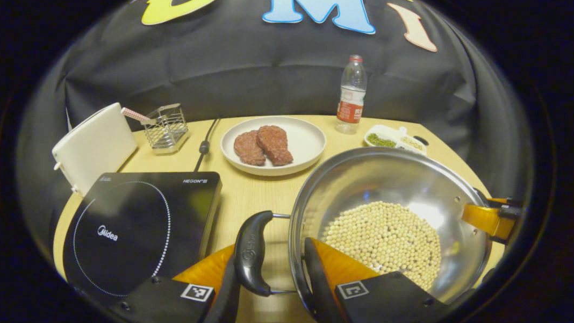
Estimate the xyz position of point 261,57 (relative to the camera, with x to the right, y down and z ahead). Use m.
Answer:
(-0.063, -0.333, 0.398)

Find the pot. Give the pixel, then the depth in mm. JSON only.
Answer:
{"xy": [390, 187], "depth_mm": 222}

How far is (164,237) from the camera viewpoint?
0.122 meters

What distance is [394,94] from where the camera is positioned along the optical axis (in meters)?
0.478

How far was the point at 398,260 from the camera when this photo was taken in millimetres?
137

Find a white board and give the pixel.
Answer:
(92, 147)

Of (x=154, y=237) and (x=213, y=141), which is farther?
(x=213, y=141)

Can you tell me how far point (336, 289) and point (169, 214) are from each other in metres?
0.174

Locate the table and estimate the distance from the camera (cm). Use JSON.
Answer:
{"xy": [261, 192], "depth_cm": 26.1}

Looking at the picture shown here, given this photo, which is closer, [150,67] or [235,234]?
[235,234]

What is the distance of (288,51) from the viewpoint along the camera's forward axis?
15.52 inches

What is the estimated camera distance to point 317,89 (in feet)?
1.579

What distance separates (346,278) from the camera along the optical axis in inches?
2.88

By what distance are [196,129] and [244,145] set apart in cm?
22.5

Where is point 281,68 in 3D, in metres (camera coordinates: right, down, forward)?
(-0.010, -0.305, 0.429)

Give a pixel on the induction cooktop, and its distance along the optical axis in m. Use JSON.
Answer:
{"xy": [137, 225], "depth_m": 0.123}

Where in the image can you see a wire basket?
[164,126]

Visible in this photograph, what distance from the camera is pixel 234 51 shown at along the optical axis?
1.214 ft

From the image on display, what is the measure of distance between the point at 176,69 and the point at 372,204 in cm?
60.2

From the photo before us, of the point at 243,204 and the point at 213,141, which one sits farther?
the point at 213,141

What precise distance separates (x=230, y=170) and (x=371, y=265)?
0.281 metres

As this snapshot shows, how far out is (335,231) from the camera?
185 millimetres
